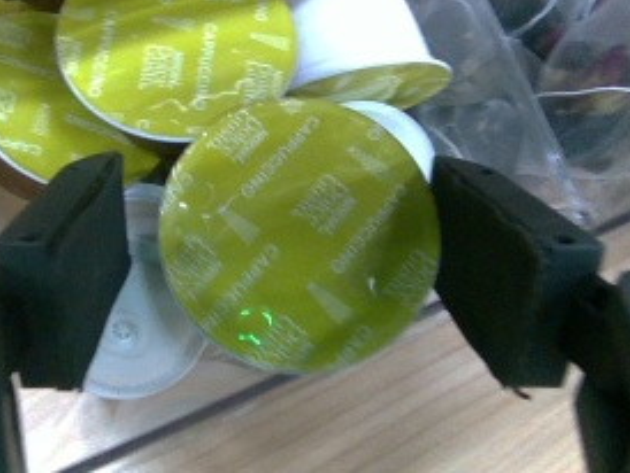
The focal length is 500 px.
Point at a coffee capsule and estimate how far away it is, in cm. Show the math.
Pixel: (297, 233)
Edge pixels: (159, 225), (441, 244)
Size in the image = √((441 - 159)² + (244 - 225)²) = 283 px
Physical size ≈ 5.3 cm
Distance = focal length × physical size / size in the image = 500 × 5.3 / 283 = 9.4 cm
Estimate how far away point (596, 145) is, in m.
0.134
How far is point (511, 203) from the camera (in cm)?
7.8
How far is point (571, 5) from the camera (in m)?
0.158
